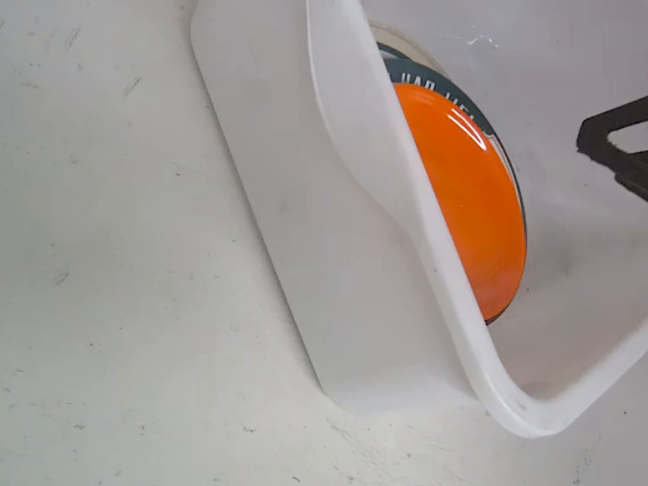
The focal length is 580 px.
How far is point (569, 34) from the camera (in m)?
0.547
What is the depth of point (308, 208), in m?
0.305
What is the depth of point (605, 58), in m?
0.533
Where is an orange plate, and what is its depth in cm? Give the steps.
Position in the image: (471, 179)
Edges: (438, 94), (516, 293)
Size in pixels = √((516 − 438)² + (293 − 94)²) = 214 px
True size ≈ 13.7 cm
Distance from the camera = focal length × true size ÷ size in pixels = 580 × 13.7 ÷ 214 = 37.1 cm
